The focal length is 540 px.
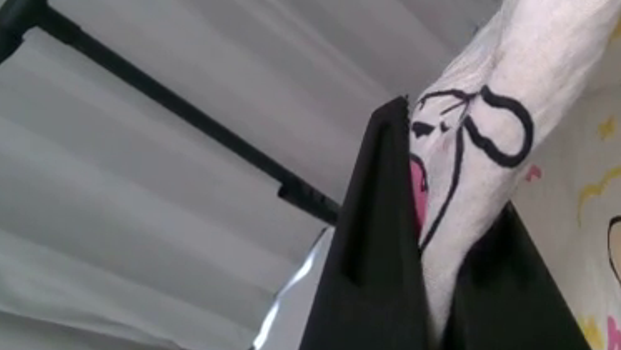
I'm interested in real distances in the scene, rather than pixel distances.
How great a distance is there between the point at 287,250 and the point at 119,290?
0.50 meters

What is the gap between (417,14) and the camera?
5.250 ft

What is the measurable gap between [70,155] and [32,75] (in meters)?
0.21

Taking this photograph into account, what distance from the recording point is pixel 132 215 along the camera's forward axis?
4.849 feet

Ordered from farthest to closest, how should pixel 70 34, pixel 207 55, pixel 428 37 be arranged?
pixel 428 37
pixel 207 55
pixel 70 34

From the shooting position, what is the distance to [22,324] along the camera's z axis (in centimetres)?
147.0

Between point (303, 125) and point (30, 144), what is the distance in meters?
0.68

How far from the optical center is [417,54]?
1658 mm

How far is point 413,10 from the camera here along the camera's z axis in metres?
1.59

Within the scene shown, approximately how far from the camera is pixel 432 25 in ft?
5.37

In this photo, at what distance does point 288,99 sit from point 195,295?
2.079 feet

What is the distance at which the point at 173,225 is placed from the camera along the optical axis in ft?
5.07

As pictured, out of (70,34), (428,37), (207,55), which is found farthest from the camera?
(428,37)

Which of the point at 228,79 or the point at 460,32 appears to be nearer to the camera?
the point at 228,79

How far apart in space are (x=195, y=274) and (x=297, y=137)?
490mm

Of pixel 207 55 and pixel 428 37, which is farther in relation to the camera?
pixel 428 37

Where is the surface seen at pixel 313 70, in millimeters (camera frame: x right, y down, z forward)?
(11, -295, 1531)

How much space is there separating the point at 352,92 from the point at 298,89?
0.17 m

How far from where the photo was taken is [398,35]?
5.252ft

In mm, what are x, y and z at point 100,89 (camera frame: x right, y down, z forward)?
(-486, -203, 1312)

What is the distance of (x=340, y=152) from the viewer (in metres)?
1.68

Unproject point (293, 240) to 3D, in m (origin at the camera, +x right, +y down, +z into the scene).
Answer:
(-0.048, 0.205, 1.754)
